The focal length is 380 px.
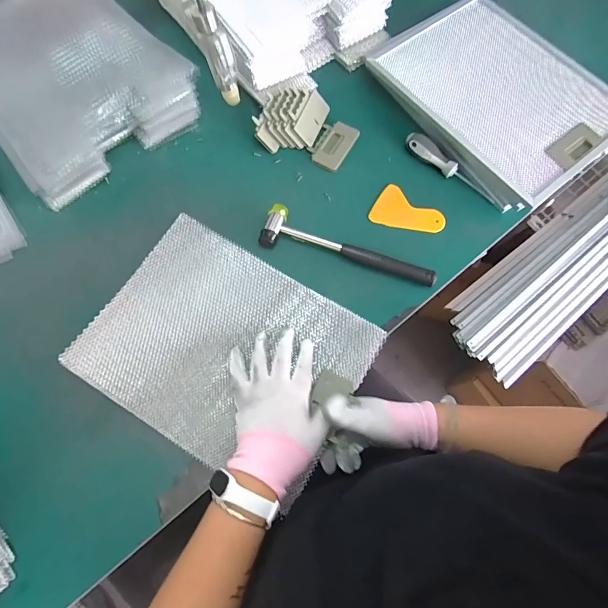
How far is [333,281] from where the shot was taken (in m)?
0.53

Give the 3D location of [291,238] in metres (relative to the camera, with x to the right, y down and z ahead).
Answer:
(-0.018, -0.091, 0.527)

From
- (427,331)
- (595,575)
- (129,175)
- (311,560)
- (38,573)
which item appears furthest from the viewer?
(427,331)

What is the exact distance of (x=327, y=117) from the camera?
1.973 feet

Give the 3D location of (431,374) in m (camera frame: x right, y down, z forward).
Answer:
(0.388, 0.216, 1.160)

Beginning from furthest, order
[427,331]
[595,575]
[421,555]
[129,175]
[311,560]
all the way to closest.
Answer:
[427,331] > [129,175] > [311,560] > [421,555] > [595,575]

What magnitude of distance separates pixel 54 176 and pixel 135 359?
274 mm

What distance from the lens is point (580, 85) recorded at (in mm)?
584

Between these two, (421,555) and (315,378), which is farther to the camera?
(315,378)

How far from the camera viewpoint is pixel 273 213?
0.53 m

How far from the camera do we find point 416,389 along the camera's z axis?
119.2cm

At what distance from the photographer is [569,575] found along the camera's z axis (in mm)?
200

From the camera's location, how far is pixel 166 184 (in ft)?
1.84

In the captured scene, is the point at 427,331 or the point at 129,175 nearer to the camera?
the point at 129,175

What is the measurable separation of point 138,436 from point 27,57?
57.1 centimetres

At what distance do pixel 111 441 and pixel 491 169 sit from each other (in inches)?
24.81

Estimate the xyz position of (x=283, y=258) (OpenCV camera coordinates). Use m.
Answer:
(-0.029, -0.065, 0.534)

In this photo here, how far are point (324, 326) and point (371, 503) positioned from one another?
0.723ft

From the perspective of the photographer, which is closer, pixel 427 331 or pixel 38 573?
pixel 38 573

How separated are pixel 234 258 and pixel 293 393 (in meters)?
0.20

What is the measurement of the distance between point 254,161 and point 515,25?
1.606ft

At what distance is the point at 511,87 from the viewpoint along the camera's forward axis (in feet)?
2.06

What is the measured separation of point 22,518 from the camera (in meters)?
0.41
